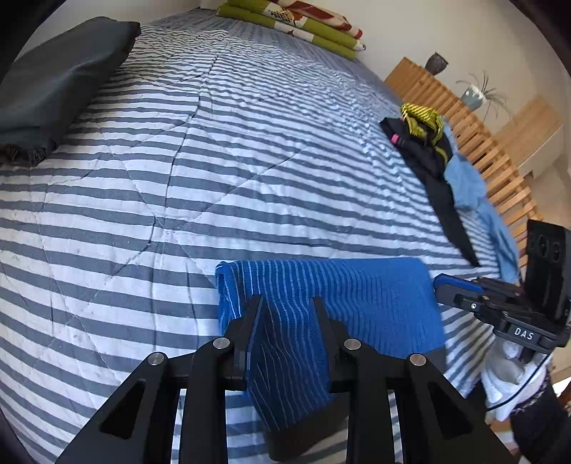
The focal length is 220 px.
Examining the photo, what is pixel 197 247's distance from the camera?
0.515ft

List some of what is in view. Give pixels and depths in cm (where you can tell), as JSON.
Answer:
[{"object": "striped quilt", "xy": [213, 160], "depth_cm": 19.8}, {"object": "folded dark cloth", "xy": [57, 82]}, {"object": "blue striped garment", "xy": [363, 303], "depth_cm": 16.2}]

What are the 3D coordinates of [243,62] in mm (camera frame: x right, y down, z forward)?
(-92, -384, 345)

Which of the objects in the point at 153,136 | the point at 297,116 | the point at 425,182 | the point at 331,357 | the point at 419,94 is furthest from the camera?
the point at 419,94

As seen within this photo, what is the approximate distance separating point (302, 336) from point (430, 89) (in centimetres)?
139.8

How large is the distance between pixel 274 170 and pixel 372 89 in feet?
2.480

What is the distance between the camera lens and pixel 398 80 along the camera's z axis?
1027 mm

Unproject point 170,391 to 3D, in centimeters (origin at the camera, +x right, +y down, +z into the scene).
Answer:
(-4.1, 5.2, 5.6)

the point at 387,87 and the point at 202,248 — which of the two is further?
the point at 387,87

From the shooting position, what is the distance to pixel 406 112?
1.286 feet

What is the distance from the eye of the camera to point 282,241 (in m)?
0.191

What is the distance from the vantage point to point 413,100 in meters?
0.946

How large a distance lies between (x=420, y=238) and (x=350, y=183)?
5.61 inches

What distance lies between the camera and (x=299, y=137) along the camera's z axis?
10.81 inches

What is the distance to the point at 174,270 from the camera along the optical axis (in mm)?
142

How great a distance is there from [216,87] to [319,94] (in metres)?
0.226

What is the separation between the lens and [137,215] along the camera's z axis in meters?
0.145

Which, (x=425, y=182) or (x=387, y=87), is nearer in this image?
(x=425, y=182)
